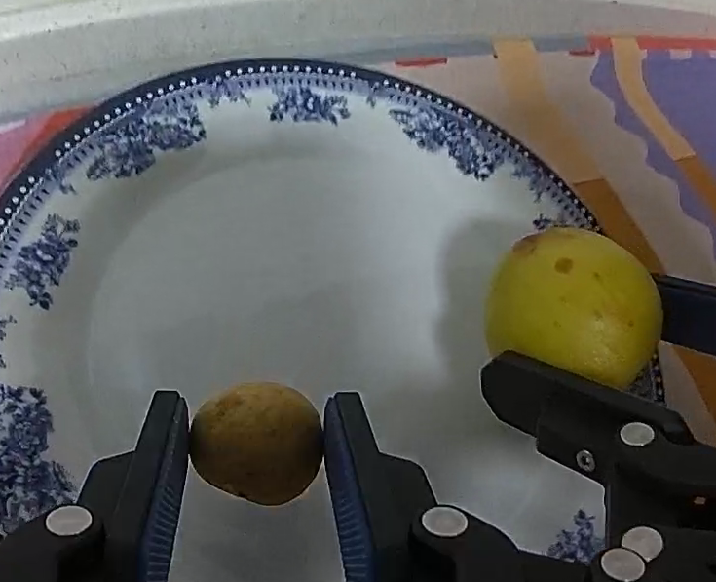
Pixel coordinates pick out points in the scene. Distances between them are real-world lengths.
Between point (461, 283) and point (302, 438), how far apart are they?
0.096 metres

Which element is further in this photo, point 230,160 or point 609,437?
point 230,160

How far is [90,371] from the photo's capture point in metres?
0.146

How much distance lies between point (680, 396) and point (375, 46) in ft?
0.595

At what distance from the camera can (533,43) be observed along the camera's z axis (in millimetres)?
266

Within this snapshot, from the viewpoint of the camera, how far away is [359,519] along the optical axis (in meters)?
0.083

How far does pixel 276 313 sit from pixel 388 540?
104mm

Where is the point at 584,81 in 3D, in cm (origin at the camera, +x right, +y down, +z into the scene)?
(12.0, -10.4, 28.0)

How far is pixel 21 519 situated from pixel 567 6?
30.0 centimetres

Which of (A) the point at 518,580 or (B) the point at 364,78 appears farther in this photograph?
(B) the point at 364,78

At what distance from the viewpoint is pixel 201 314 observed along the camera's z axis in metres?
0.166

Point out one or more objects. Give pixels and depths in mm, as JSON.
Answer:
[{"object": "plate", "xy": [29, 279], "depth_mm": 149}, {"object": "ledge", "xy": [106, 25], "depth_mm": 170}, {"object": "small fruit", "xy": [256, 443], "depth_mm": 111}]

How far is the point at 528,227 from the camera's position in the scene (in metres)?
0.210

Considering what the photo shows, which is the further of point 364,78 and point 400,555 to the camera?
point 364,78

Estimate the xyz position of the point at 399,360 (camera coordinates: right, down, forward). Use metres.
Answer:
(0.013, 0.020, 0.176)

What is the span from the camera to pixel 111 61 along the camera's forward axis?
18.2 cm

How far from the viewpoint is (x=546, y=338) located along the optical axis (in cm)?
14.1

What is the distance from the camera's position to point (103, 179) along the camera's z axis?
172mm
